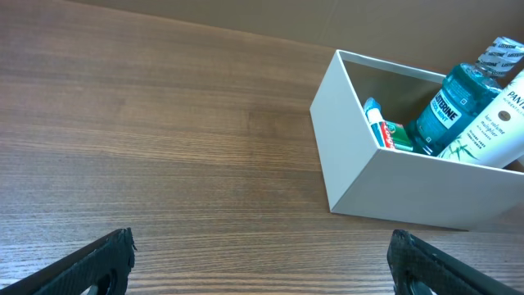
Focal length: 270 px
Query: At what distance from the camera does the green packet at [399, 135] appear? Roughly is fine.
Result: 15 in
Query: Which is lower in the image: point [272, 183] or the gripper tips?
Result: the gripper tips
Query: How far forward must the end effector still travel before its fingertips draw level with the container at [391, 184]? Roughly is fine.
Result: 6 in
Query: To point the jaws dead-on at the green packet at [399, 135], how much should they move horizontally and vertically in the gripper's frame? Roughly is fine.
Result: right 8 in and down 3 in
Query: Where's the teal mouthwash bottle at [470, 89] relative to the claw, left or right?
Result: right
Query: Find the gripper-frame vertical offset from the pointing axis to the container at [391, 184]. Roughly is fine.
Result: down 3 in
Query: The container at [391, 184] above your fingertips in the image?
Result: yes
